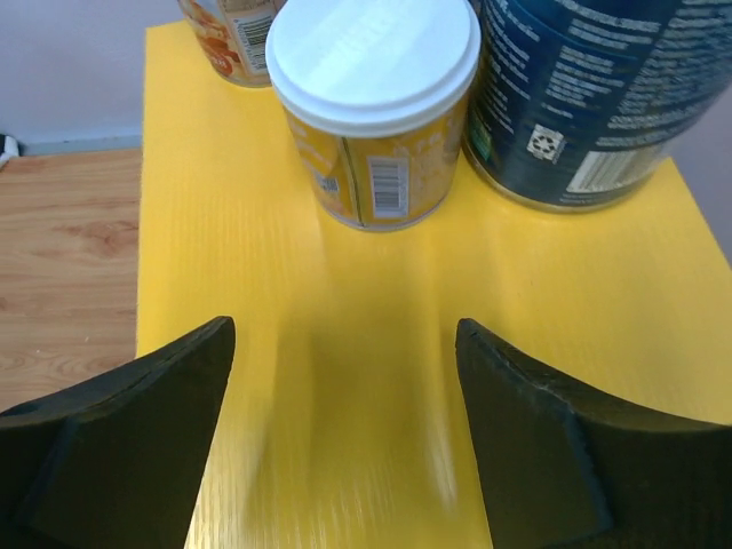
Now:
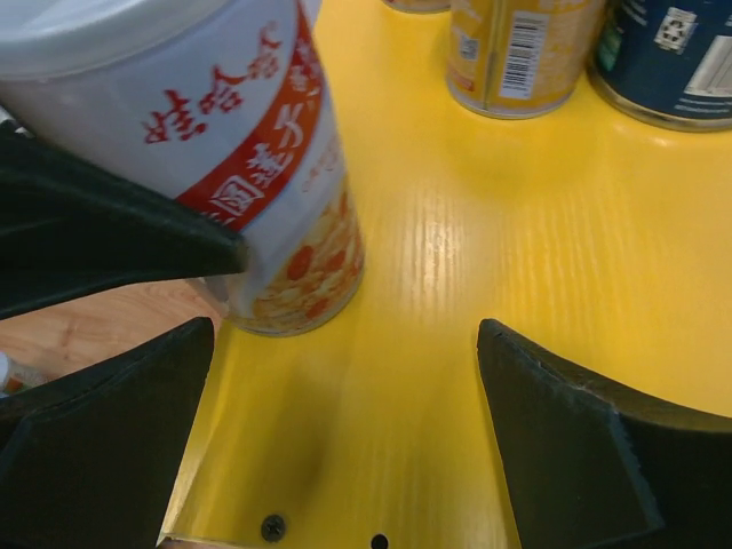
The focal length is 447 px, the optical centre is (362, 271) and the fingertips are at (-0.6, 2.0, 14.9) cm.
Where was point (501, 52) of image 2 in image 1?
[364, 184]
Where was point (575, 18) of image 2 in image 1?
[437, 152]
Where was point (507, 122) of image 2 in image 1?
[389, 233]
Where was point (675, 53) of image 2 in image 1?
[549, 162]
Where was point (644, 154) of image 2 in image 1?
[535, 235]
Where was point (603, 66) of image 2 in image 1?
[479, 152]
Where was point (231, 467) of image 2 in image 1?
out of view
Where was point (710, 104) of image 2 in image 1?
[593, 196]
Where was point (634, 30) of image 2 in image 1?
[502, 134]
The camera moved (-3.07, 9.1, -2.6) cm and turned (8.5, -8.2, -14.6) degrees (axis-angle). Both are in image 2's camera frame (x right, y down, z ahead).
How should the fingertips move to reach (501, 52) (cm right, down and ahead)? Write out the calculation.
Match in image 1: (364, 184)
Lens distortion: small
With the camera's turn undone = (364, 184) rotated by (-8.5, 8.2, 14.6) degrees = (441, 261)
Shift in y = 261 - 52 = 209 px
Pixels from centre = 261 - 271 = -10 px
Depth = (focal length · move down - pixels from centre · move ahead) / shift = (447 · 9.1 - (-10) · (-2.6)) / 209 = (4067.7 - 26) / 209 = 4041.7 / 209 = 19.3 cm
Right of the camera ≈ 6.1 cm
Down from the camera ≈ -9.6 cm
Offset = (right, down, depth) - fingertips = (6.1, -9.6, 19.3) - (-0.6, 2.0, 14.9) = (6.7, -11.6, 4.4) cm
Between the fingers? no
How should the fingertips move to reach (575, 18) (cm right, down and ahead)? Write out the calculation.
Match in image 1: (437, 152)
Lens distortion: small
With the camera's turn undone = (437, 152) rotated by (-8.5, 8.2, 14.6) degrees = (522, 248)
Shift in y = 248 - 18 = 230 px
Pixels from centre = 248 - 271 = -23 px
Depth = (focal length · move down - pixels from centre · move ahead) / shift = (447 · 9.1 - (-23) · (-2.6)) / 230 = (4067.7 - 59.8) / 230 = 4007.9 / 230 = 17.4 cm
Right of the camera ≈ 8.4 cm
Down from the camera ≈ -10.0 cm
Offset = (right, down, depth) - fingertips = (8.4, -10.0, 17.4) - (-0.6, 2.0, 14.9) = (9.0, -12.0, 2.5) cm
Between the fingers? no
